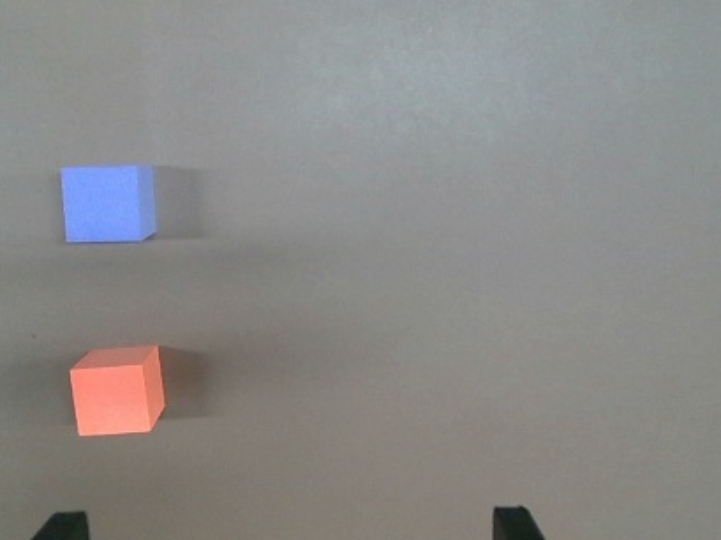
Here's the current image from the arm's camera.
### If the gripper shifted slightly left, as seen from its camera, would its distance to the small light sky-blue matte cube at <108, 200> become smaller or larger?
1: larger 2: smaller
2

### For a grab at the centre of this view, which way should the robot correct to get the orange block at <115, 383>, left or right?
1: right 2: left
2

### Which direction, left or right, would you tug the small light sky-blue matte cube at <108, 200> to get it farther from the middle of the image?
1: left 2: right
1

